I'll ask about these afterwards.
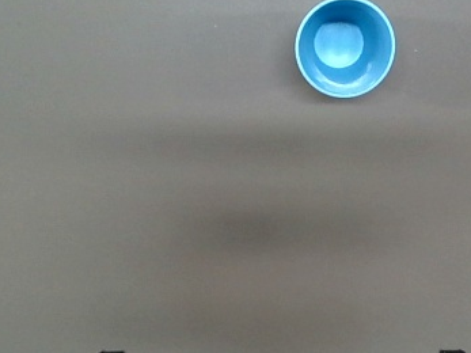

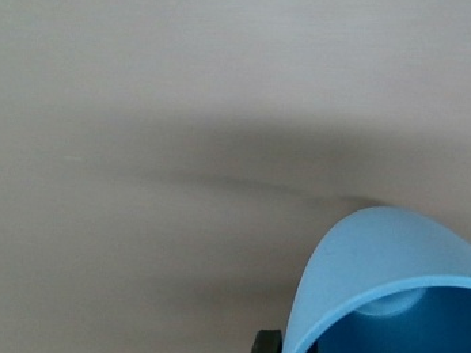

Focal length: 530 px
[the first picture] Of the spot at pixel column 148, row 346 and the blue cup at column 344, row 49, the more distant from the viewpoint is the spot at pixel column 148, row 346.
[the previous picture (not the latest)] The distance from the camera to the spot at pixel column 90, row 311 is 60.0 cm.
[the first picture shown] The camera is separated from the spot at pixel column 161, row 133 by 53.8 cm.
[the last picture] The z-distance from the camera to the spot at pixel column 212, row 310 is 26.0 cm.
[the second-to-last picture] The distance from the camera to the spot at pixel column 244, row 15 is 49.7 cm.
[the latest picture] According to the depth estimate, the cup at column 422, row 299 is 22.8 cm from the camera.
